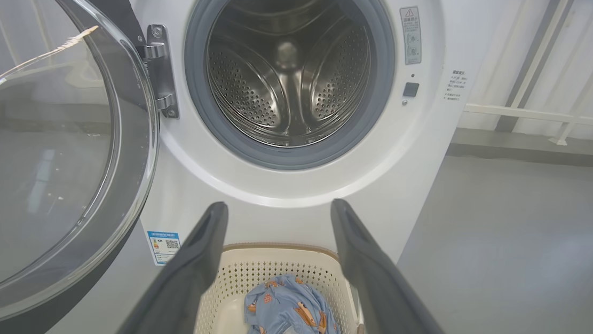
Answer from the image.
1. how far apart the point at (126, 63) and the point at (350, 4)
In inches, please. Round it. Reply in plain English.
Looks like 11 inches.
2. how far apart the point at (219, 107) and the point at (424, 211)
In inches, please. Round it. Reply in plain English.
Looks like 30 inches.
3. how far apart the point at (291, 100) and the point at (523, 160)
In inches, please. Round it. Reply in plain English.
Looks like 56 inches.
